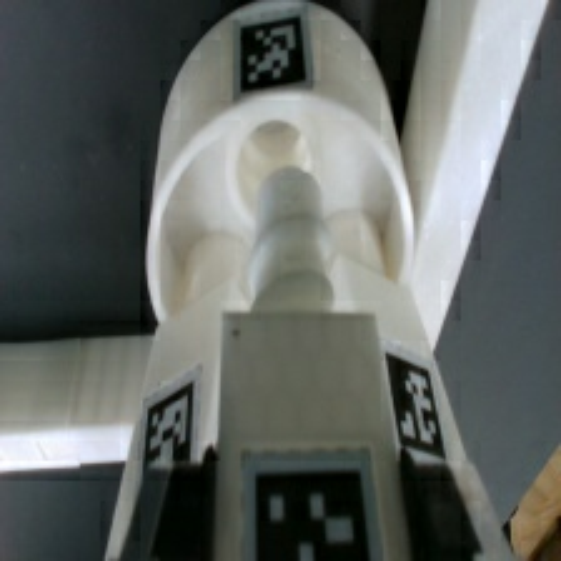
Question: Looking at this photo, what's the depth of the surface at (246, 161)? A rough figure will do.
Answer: about 15 centimetres

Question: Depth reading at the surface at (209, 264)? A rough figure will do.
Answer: about 16 centimetres

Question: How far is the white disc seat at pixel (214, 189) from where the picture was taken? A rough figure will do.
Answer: about 16 centimetres

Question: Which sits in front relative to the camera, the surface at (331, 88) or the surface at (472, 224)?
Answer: the surface at (331, 88)

